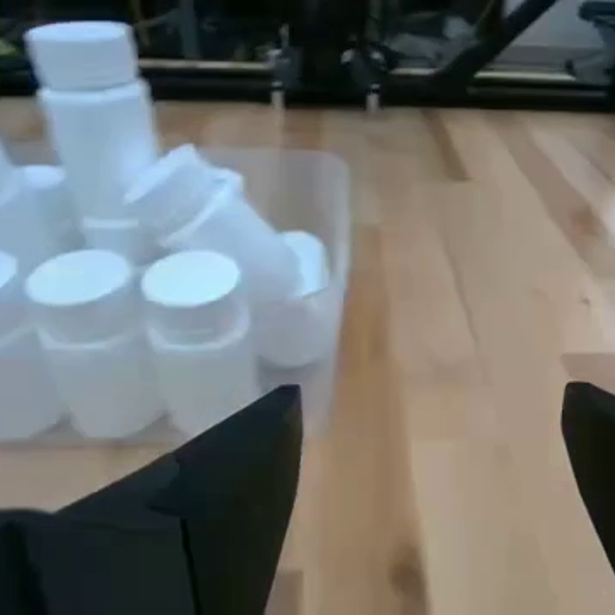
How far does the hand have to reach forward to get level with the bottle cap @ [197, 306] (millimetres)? 84 millimeters
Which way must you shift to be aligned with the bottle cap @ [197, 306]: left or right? left
